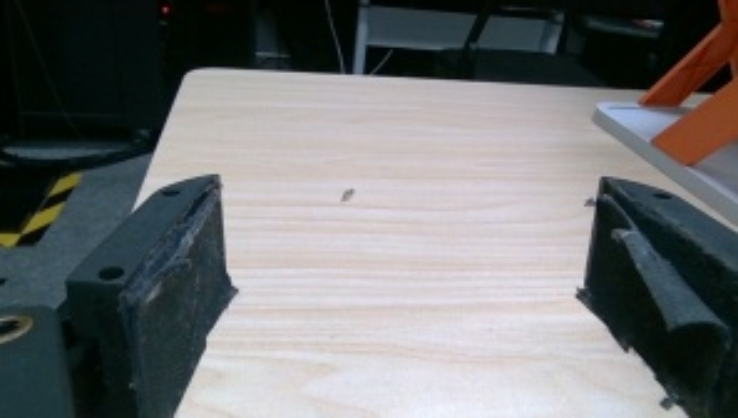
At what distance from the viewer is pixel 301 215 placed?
0.286 metres

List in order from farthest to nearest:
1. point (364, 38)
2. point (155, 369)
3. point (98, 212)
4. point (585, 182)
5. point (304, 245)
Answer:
point (364, 38), point (98, 212), point (585, 182), point (304, 245), point (155, 369)

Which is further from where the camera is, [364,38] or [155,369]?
[364,38]

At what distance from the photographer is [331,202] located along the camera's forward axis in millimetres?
300

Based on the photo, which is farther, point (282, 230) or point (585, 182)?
point (585, 182)

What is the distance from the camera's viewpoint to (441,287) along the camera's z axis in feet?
0.813

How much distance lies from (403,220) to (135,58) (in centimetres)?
151.2

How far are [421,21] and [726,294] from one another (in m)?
2.039

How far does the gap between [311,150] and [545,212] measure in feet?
0.493

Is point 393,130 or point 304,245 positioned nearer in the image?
point 304,245

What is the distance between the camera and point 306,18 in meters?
2.118

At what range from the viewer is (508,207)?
12.41 inches

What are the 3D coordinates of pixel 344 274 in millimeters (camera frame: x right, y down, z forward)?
(-11, 30, 248)

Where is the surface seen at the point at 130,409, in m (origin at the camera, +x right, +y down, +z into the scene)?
(-0.031, 0.026, 0.070)

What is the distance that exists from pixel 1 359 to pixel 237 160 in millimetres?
279

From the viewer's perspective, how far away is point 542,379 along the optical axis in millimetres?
208

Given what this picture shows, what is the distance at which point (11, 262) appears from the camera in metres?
1.189

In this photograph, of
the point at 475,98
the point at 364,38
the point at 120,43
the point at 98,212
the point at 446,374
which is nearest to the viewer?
the point at 446,374

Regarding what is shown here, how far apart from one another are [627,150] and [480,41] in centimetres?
167.3

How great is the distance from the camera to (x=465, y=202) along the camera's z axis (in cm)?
31.6

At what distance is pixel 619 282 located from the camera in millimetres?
91

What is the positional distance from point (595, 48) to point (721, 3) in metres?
1.731

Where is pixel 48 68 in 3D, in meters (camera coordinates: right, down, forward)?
(-0.928, -0.407, 1.525)
